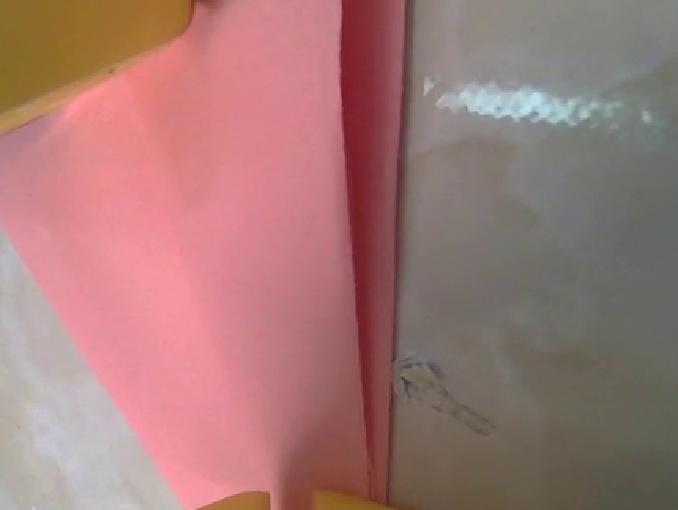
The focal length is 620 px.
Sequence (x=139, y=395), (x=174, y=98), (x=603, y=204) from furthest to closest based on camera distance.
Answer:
1. (x=139, y=395)
2. (x=174, y=98)
3. (x=603, y=204)

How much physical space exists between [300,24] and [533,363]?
0.154ft

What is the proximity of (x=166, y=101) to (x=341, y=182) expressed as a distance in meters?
0.030

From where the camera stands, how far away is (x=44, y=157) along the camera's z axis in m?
0.107

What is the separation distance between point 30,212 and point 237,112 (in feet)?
0.184

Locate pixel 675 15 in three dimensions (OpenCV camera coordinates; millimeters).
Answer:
(29, -21, 57)

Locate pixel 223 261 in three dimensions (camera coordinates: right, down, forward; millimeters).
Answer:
(-17, 1, 89)

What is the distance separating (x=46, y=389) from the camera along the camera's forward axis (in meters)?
0.124

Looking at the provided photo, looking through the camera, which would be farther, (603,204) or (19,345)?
(19,345)

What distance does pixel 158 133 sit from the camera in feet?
0.295

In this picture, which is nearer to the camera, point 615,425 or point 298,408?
point 615,425

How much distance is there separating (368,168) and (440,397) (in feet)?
0.095

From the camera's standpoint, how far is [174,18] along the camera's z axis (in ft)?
0.227

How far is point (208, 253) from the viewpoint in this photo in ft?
0.296

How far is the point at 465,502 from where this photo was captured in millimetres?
77

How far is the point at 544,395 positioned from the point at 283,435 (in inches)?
1.54

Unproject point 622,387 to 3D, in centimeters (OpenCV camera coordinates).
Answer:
(2.9, 1.4, 6.5)

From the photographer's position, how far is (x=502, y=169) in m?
0.067

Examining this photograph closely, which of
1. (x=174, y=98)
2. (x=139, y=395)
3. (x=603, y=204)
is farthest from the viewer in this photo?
(x=139, y=395)

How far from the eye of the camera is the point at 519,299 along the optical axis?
0.069 meters

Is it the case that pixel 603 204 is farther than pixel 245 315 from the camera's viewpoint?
No

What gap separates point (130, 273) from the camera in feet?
0.332

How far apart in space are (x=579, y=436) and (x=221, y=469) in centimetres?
5.7
